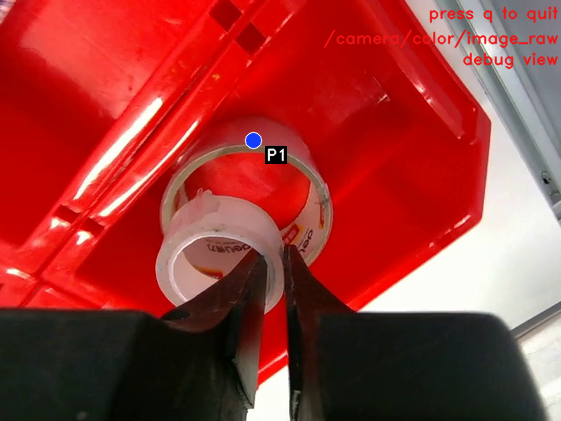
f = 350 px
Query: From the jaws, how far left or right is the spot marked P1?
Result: left 0.4 inches
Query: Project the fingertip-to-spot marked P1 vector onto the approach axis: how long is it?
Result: 1.6 inches
